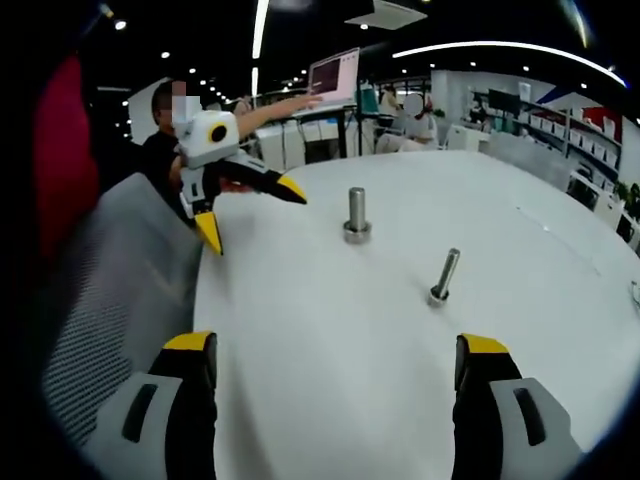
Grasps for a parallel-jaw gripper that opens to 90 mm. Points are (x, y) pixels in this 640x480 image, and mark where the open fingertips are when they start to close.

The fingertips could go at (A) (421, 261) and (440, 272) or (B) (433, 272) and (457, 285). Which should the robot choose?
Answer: B

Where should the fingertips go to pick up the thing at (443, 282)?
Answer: [[415, 275], [474, 284]]

